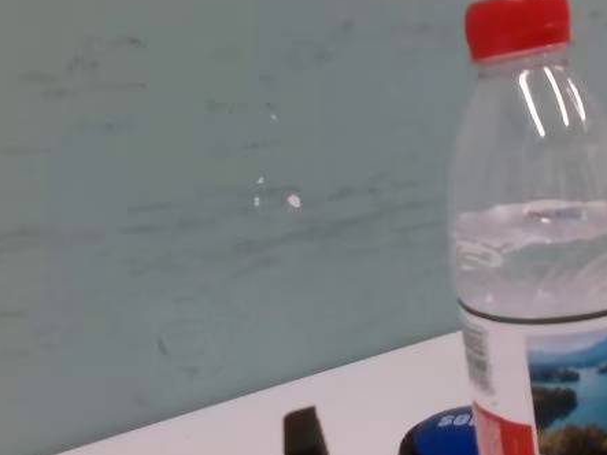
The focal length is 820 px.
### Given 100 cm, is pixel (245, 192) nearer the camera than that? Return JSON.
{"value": true}

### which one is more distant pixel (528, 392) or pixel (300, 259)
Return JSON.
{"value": "pixel (300, 259)"}

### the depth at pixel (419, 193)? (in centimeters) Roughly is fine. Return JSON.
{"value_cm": 58}

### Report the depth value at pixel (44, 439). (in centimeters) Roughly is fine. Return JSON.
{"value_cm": 50}

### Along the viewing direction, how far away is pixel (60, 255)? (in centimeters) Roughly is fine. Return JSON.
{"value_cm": 49}

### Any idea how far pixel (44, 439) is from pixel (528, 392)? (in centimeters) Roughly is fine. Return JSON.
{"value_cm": 34}

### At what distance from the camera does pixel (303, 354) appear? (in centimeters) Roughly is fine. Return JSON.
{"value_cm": 57}

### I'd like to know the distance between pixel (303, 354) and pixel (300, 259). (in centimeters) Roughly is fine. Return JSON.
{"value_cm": 7}

